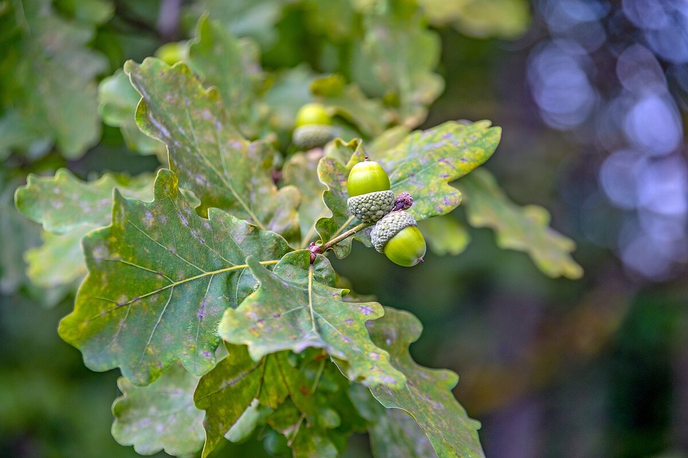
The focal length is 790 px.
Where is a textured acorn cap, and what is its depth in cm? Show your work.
Position in the image: (371, 205)
Opposite edges: (348, 210), (393, 200)
Span in pixels = sqrt((393 - 348)**2 + (210 - 200)**2) = 46 px
True span ~ 1.8 cm
Depth = focal length * true span / span in pixels = 790 * 1.8 / 46 = 30.9 cm
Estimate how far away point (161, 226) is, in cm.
29.5
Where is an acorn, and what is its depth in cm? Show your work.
Position in the image: (368, 192)
Opposite edges: (365, 158), (372, 221)
Span in pixels = sqrt((372 - 365)**2 + (221 - 158)**2) = 63 px
True span ~ 2.5 cm
Depth = focal length * true span / span in pixels = 790 * 2.5 / 63 = 31.3 cm
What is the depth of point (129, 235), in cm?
28.4
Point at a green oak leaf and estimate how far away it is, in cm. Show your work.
Position in the image: (162, 285)
Opposite edges: (83, 359), (233, 216)
Span in pixels = sqrt((233 - 83)**2 + (359 - 216)**2) = 207 px
True span ~ 7.6 cm
Depth = focal length * true span / span in pixels = 790 * 7.6 / 207 = 29.0 cm
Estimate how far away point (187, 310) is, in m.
0.296
